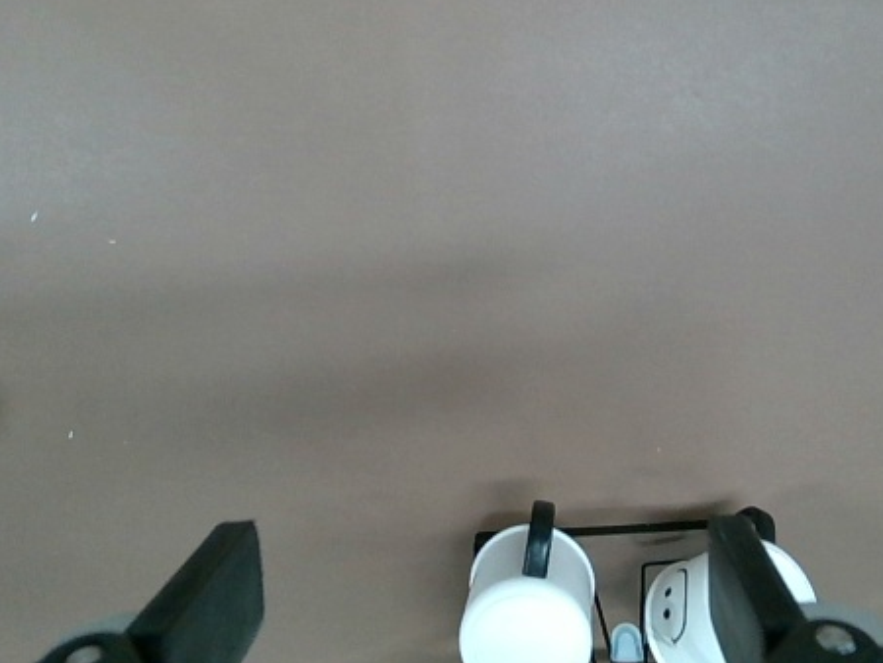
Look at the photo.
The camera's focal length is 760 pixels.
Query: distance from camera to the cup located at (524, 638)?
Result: 0.494 m.
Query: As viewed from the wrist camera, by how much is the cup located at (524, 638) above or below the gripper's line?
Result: 0.229 m down.
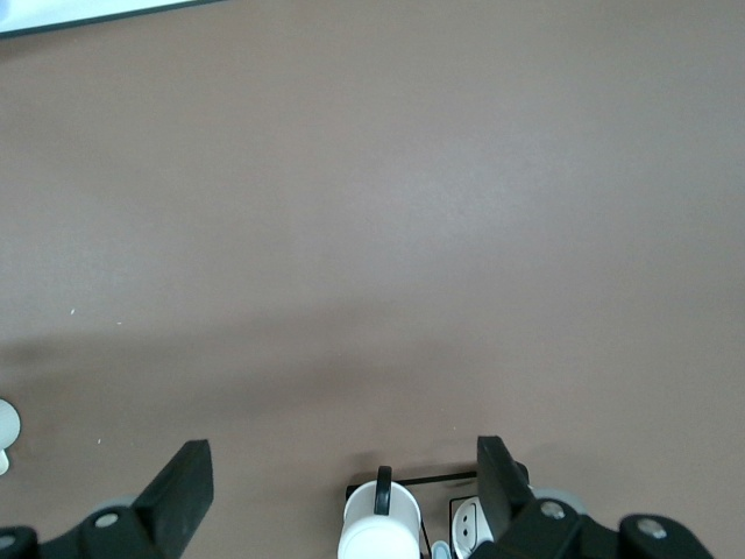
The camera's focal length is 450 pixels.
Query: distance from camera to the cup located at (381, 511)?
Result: 0.492 m.
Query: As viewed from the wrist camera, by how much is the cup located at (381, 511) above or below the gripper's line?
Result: 0.230 m down.
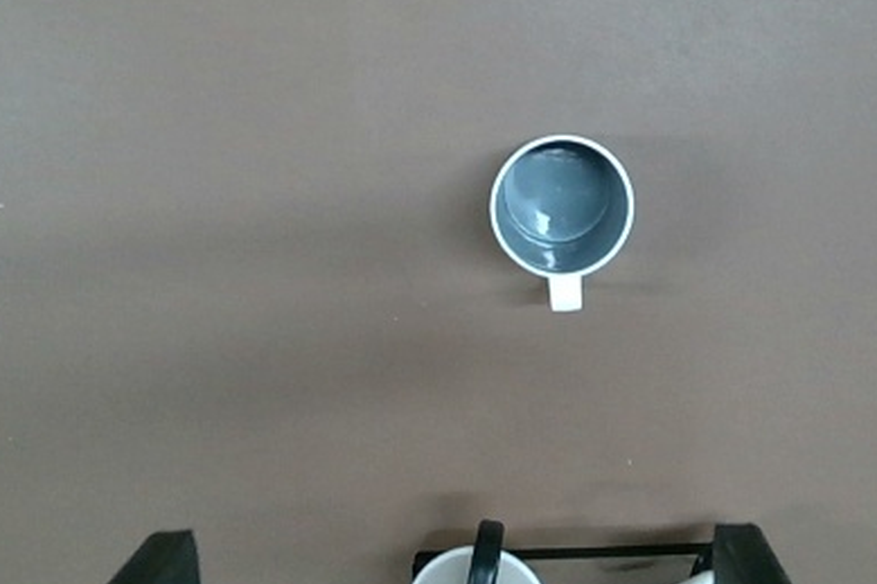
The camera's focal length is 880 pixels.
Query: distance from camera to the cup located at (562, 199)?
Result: 0.591 m.
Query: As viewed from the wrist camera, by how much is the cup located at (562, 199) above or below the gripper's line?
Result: 0.027 m up.
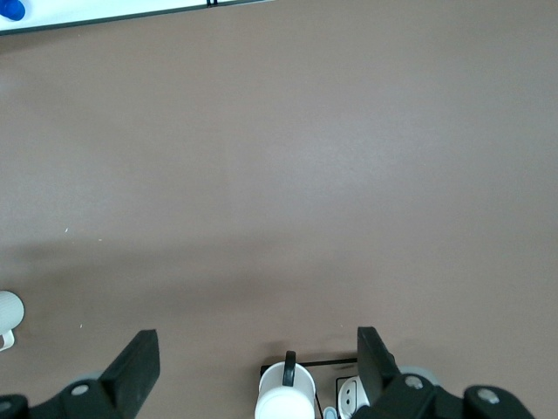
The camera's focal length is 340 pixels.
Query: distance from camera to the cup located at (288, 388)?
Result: 0.499 m.
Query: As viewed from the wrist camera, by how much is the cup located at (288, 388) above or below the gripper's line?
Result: 0.241 m down.
